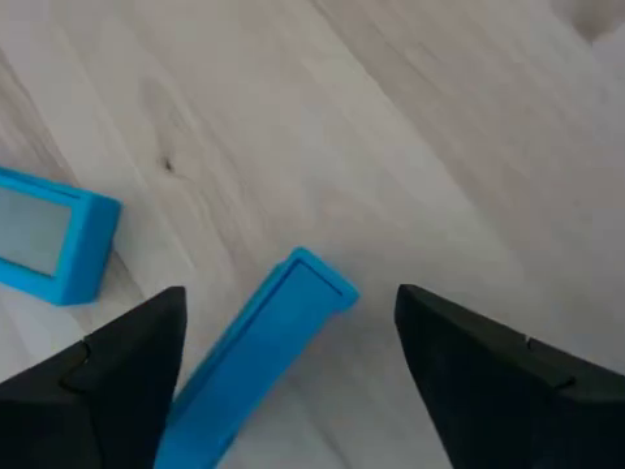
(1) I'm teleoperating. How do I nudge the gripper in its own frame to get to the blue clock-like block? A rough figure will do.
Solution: left 89 mm, up 8 mm and forward 30 mm
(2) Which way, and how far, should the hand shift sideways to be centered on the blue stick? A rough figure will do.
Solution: left 10 mm
